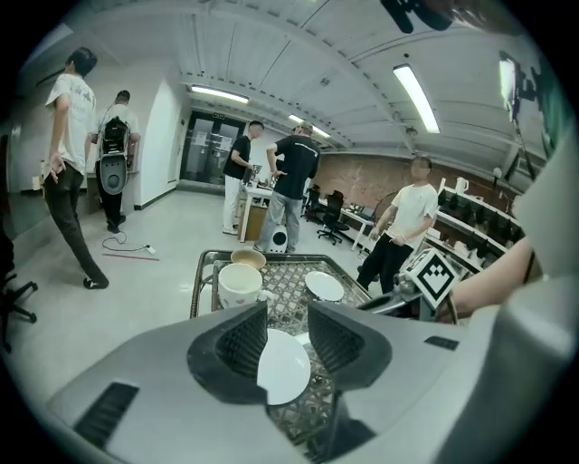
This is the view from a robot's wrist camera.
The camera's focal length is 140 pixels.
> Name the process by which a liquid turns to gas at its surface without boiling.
Evaporation
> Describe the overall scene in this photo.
A fisheye view looks past a gripper's two dark, textured fingers at a rack holding pale dishes. Behind it, several people stand in a large room with a light floor, desks and office chairs. Long ceiling lights brighten the space, and part of the far wall is brownish brick.
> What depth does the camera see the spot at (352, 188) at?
3.84 metres
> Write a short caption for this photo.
A gripper reaches toward white dishes on a rack while several people stand around a bright workspace.
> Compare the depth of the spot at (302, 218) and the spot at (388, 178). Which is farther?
the spot at (302, 218)
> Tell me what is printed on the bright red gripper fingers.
The gripper fingers aren't bright red; they're dark, with a textured inner surface.
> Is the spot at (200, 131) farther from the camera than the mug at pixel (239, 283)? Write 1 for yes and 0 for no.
1
